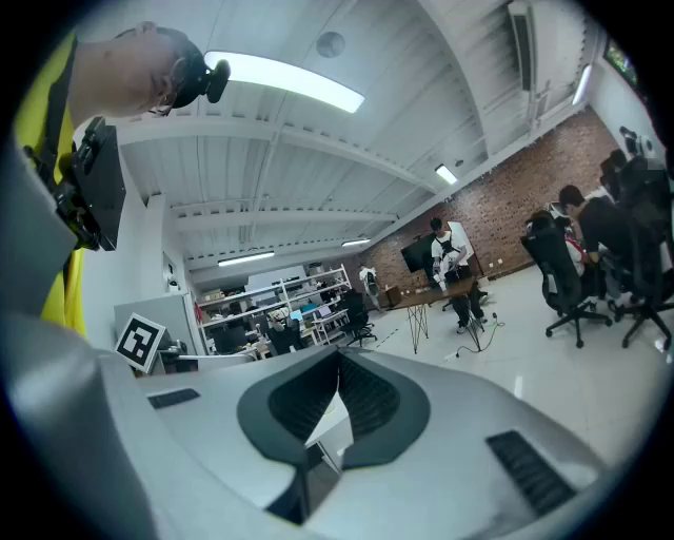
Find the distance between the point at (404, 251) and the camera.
398.5 cm

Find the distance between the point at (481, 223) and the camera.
302.2 cm

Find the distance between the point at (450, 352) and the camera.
153.7 cm

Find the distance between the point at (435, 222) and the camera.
199.0 cm

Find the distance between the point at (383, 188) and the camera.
310.3 cm

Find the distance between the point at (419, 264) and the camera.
372.8 cm

